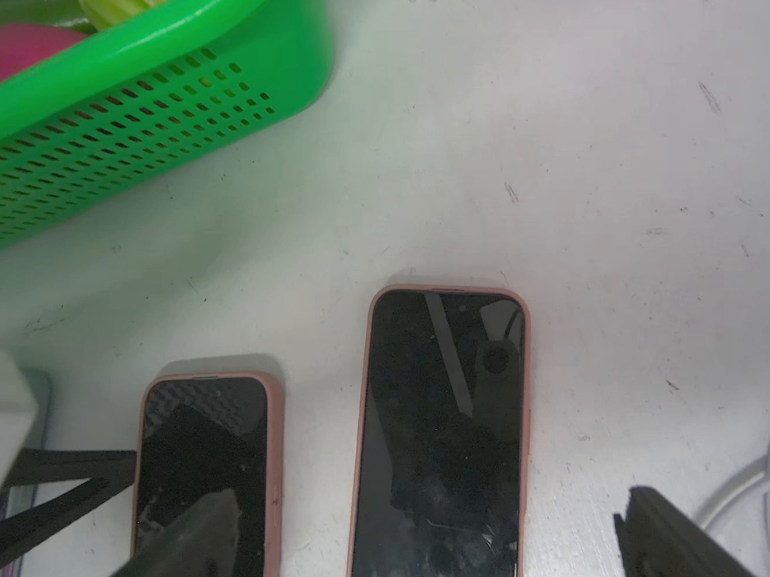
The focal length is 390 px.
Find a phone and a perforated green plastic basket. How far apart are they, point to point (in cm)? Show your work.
Phone: pixel (434, 559), depth ≈ 16.1 cm
Perforated green plastic basket: pixel (216, 64), depth ≈ 16.2 cm
Offset across the image ≈ 21.1 cm
Depth offset = 16.2 - 16.1 = 0.1 cm
Total distance = √(offset across the image² + depth offset²) = √(21.1² + 0.1²) = 21.1 cm
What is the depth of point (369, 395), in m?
0.17
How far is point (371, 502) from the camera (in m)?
0.17
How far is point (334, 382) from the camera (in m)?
0.19
